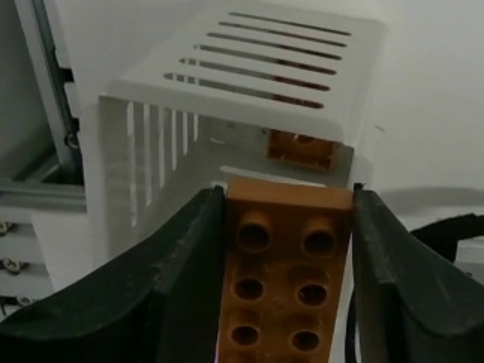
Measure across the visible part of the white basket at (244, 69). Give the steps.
Real size ≈ 9.6 cm
Opposite edges: (98, 145), (375, 61)
Apparent size = √((375 - 98)² + (145 - 61)²) = 289 px
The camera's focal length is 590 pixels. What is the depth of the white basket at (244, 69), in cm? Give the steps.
Distance = focal length × real size / apparent size = 590 × 9.6 / 289 = 19.6 cm
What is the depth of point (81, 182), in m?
0.349
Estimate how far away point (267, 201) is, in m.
0.133
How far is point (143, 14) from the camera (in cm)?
26.3
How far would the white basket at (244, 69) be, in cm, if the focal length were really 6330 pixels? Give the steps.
Distance = focal length × real size / apparent size = 6330 × 9.6 / 289 = 210.3 cm
